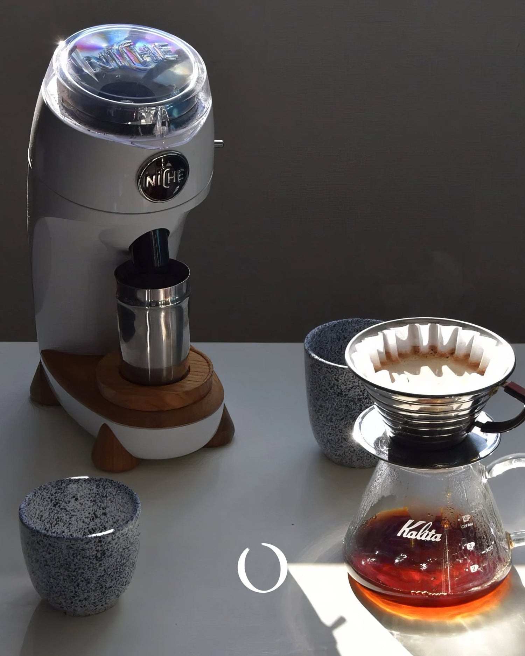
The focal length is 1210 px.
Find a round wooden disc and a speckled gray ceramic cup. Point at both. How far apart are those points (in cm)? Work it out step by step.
Round wooden disc: pixel (154, 392), depth ≈ 87.0 cm
Speckled gray ceramic cup: pixel (336, 391), depth ≈ 83.4 cm
Offset in the image plane ≈ 12.9 cm
Depth offset = 87.0 − 83.4 = 3.6 cm
Distance = √(offset in the image plane² + depth offset²) = √(12.9² + 3.6²) = 13.4 cm
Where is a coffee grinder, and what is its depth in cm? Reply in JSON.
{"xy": [126, 234], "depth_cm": 85.9}
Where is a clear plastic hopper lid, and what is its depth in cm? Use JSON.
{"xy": [128, 83], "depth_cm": 81.1}
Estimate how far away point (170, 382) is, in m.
0.89
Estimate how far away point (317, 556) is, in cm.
77.3
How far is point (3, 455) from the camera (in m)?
0.88
